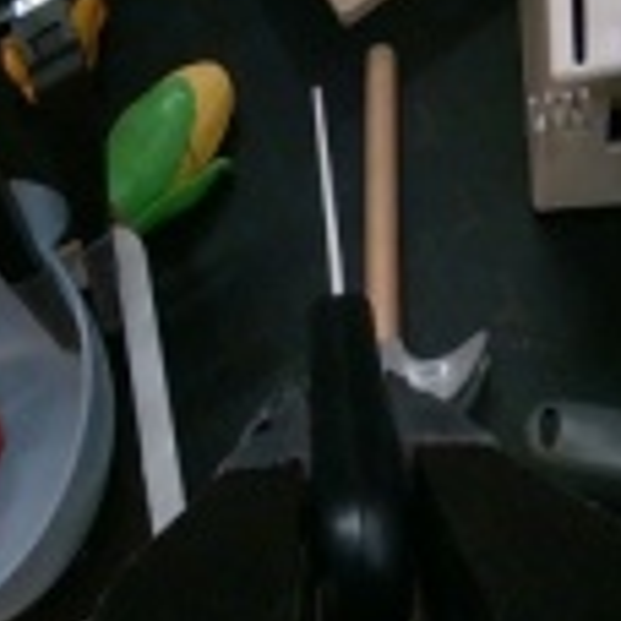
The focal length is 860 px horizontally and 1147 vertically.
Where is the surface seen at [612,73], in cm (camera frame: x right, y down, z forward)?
(10.1, -5.9, 28.6)

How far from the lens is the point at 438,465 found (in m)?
0.11

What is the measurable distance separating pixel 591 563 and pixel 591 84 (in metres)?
0.23

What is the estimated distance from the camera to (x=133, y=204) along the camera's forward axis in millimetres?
400

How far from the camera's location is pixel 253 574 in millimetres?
89

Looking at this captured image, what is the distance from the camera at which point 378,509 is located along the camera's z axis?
102mm

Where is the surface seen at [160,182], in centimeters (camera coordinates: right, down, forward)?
(-7.0, -4.5, 40.3)

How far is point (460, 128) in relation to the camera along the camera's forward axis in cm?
41.1

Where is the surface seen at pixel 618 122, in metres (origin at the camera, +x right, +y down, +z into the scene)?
(0.124, -0.057, 0.345)

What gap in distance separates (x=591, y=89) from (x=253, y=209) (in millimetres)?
177

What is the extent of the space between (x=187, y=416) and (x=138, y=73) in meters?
0.16

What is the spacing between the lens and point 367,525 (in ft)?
0.33

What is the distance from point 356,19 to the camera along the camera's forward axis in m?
0.44

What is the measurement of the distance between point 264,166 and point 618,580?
357 millimetres

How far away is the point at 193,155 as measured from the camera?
1.348 feet

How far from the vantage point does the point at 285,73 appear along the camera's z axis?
1.464 feet
